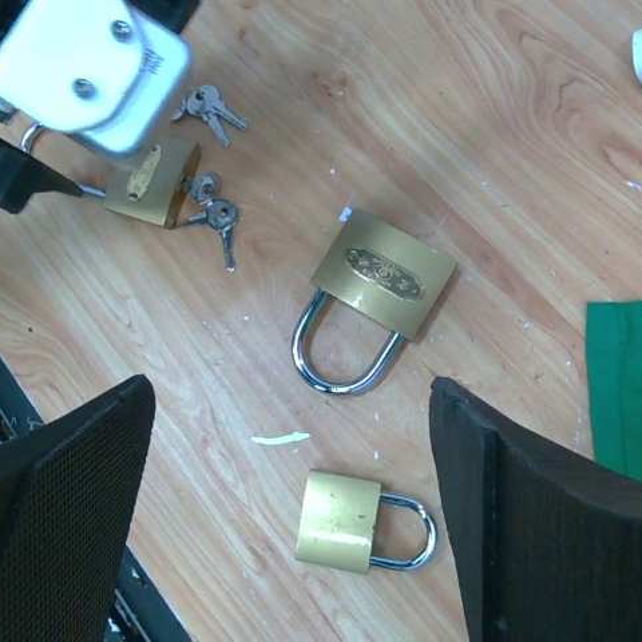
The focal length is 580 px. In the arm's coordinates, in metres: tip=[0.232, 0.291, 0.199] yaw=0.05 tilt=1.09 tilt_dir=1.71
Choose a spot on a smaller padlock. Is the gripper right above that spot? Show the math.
Smaller padlock: pixel (143, 186)
Where the gripper would land: (356, 421)
Error right in the image ≈ -0.127 m
Error up in the image ≈ 0.142 m
Image right, in the arm's axes = (cos(yaw), sin(yaw)) = (cos(0.05), sin(0.05)) = (0.999, 0.050)
Image up, in the arm's axes = (-sin(yaw), cos(yaw)) = (-0.050, 0.999)
Move = error right × image right + error up × image up = -0.127 × (0.999, 0.050) + 0.142 × (-0.050, 0.999) = (-0.134, 0.136) m
Target = tip + move = (0.232, 0.291) + (-0.134, 0.136) = (0.098, 0.427) m
Length of the move = √((-0.134)² + 0.136²) = 0.191 m
Lined up (within 0.02 m)? 0.191 ≥ 0.02, so no
